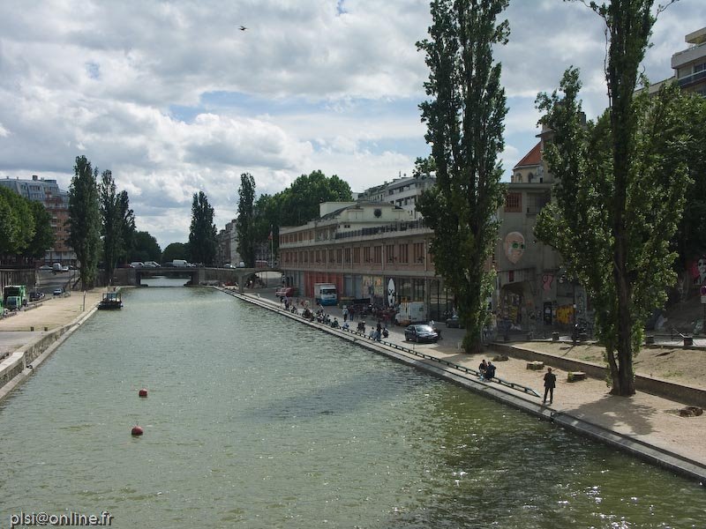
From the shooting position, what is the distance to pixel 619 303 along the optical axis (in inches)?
1252

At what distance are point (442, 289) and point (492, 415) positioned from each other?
33537 millimetres

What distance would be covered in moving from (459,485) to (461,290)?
25.3 m

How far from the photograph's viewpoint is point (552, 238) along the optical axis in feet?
116

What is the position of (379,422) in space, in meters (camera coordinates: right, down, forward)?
(1.11, 6.78, 29.70)

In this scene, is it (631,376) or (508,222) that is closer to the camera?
(631,376)

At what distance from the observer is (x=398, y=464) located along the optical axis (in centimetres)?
2394

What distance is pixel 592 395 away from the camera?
1266 inches

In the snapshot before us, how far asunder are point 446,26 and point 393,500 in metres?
35.1

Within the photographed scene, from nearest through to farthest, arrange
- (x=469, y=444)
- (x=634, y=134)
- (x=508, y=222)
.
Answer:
(x=469, y=444) → (x=634, y=134) → (x=508, y=222)

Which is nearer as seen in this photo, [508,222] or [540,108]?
[540,108]

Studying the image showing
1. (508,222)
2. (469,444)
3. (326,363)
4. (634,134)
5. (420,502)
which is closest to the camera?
(420,502)

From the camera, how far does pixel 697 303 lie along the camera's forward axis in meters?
49.8

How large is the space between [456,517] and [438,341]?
110 feet

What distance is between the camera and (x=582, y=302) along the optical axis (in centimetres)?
5475

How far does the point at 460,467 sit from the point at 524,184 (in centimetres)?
3752

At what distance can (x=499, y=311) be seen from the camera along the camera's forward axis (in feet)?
186

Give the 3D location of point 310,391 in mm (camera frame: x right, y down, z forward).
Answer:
(-2249, 6700, 36438)

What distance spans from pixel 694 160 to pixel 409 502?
38.5m

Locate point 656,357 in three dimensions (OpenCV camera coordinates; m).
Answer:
(15.95, 4.90, 36.50)

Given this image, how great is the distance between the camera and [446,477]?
2252 cm

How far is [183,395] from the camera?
1420 inches

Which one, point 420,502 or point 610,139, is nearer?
point 420,502
